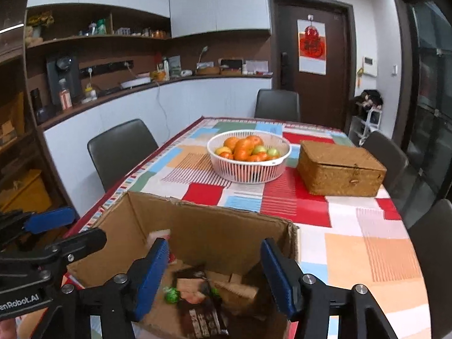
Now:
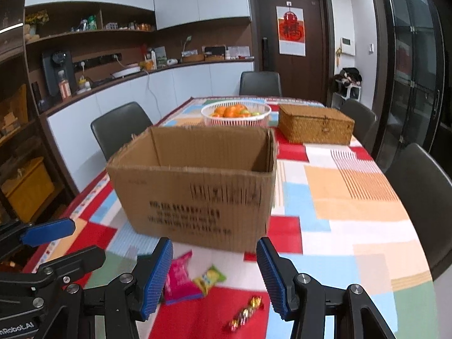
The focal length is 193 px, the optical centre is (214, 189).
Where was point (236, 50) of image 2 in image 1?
[254, 65]
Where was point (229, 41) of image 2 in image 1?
[247, 54]
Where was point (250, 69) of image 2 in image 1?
[268, 86]
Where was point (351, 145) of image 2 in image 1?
[378, 196]
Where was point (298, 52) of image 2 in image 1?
[318, 69]
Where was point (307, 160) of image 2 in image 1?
[328, 225]
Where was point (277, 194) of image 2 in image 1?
hidden
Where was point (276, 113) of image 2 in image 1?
[296, 147]
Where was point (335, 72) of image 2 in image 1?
[356, 94]
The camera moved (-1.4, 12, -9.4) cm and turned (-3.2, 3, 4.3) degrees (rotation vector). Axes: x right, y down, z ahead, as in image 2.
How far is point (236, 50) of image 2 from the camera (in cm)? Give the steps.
Match in image 1: (254, 65)
Lens distortion: too large to triangulate
Depth ≈ 175.0 cm
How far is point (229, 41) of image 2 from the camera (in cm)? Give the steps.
Match in image 1: (247, 54)
Lens distortion: too large to triangulate
Depth ≈ 171.7 cm
